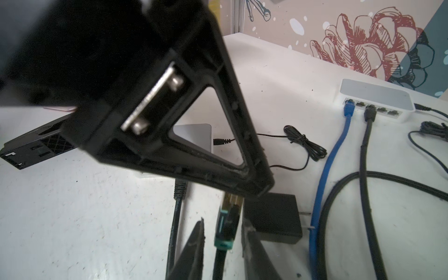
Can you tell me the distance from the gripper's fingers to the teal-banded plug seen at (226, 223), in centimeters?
0.8 cm.
